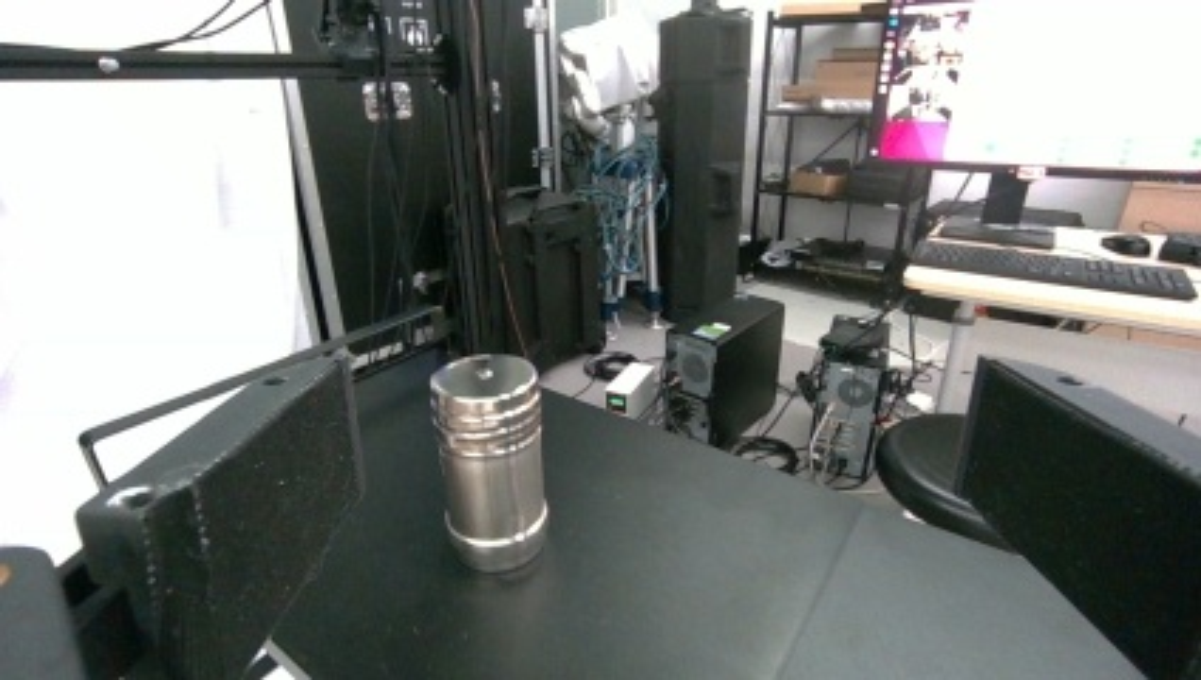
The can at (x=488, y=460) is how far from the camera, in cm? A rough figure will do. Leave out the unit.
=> 23
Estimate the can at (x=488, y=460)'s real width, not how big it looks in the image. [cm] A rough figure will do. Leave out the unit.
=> 4
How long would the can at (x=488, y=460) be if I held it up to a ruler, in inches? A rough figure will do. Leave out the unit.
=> 3
